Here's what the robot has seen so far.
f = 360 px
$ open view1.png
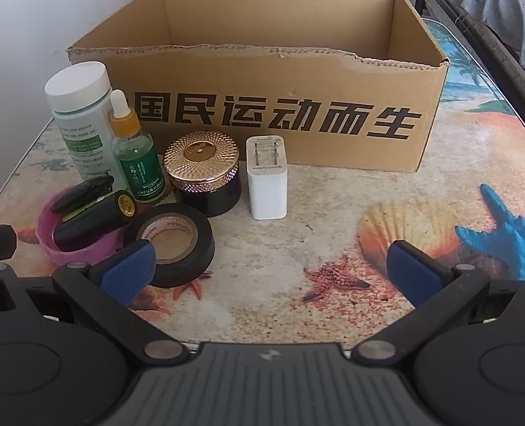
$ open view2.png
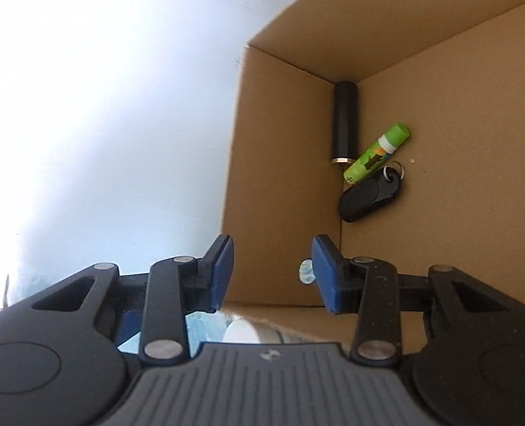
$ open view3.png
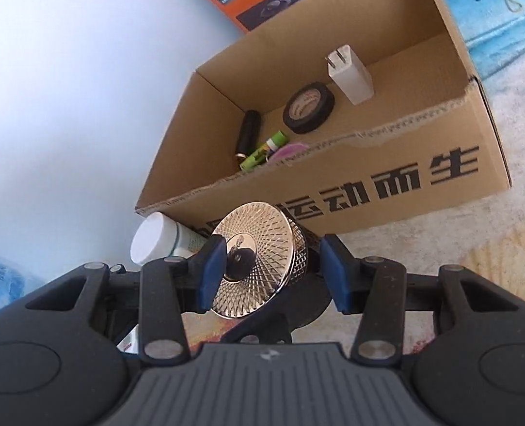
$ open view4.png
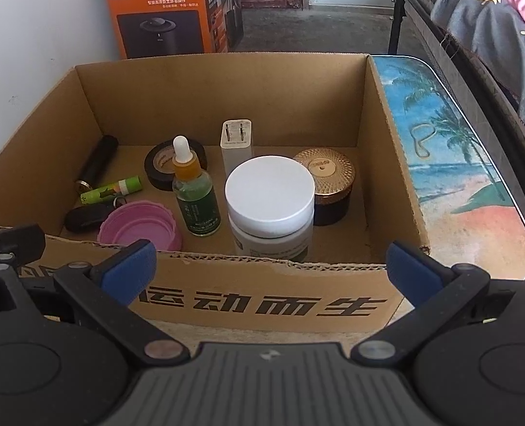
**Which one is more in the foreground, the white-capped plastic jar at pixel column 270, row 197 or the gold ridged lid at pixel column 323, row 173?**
white-capped plastic jar

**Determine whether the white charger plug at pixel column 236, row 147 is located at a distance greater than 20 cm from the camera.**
yep

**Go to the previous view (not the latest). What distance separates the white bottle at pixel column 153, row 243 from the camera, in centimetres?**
28.8

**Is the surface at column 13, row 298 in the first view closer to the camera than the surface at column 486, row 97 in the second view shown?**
yep

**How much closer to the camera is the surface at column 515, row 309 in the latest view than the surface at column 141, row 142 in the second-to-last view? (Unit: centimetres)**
99.9

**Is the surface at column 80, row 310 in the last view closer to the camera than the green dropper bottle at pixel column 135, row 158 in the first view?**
yep

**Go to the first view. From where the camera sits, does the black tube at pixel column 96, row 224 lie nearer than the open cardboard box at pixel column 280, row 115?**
yep

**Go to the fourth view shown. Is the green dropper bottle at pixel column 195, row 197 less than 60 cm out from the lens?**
yep

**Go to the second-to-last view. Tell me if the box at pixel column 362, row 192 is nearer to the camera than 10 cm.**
nope

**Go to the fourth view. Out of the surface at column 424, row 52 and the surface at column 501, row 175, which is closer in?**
surface at column 501, row 175

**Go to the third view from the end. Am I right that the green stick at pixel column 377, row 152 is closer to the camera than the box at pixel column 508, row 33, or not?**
nope

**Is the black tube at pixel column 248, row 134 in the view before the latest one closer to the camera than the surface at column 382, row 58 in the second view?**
nope

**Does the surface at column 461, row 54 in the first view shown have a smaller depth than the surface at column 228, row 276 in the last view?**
nope

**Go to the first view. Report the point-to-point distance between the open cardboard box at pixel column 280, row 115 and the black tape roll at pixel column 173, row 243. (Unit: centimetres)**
12.6

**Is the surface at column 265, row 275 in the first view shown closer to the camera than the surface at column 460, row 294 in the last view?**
nope

